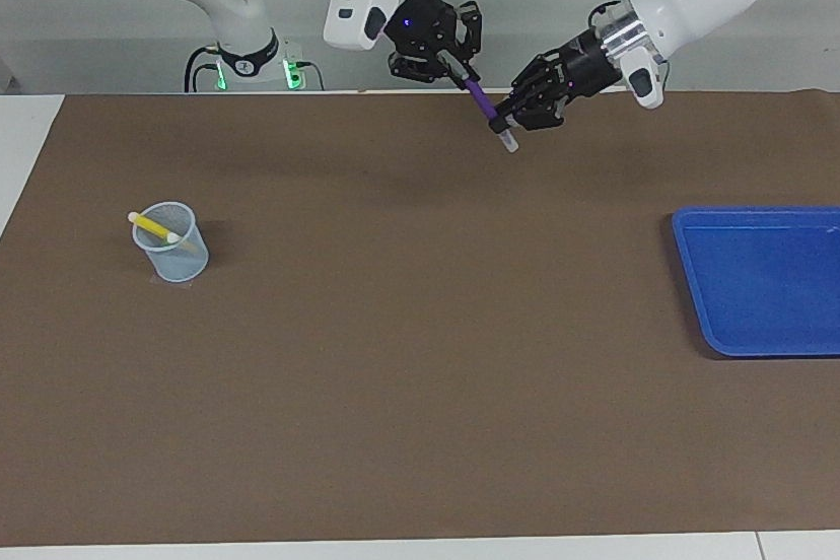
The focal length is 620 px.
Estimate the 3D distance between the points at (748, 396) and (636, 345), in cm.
16.5
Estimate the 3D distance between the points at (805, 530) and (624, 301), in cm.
37.0
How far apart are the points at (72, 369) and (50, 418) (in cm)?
7.1
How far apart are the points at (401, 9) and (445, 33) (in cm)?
8.0
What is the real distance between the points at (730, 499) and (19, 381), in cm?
99.3
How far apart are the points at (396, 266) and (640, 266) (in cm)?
40.0
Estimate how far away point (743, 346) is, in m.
0.923
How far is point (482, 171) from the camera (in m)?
1.133
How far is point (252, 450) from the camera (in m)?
0.844
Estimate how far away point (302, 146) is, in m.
1.157
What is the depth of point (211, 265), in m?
1.008
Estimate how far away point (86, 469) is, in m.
0.825
